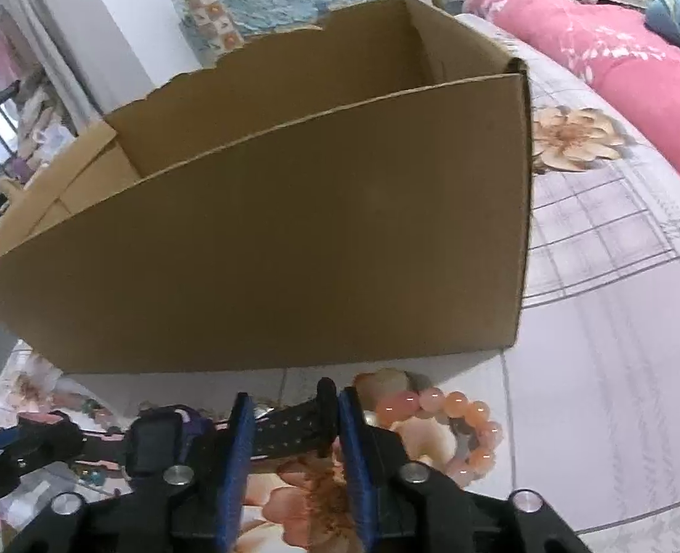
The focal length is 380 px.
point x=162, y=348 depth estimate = 17.0 centimeters
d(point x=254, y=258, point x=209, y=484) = 7.0 centimeters
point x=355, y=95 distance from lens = 28.2 centimeters
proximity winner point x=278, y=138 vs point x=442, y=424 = point x=278, y=138
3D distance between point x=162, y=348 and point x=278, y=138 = 13.2 centimeters
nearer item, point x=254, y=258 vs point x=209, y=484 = point x=209, y=484
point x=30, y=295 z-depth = 14.3 centimeters
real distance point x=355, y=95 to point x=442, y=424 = 25.1 centimeters
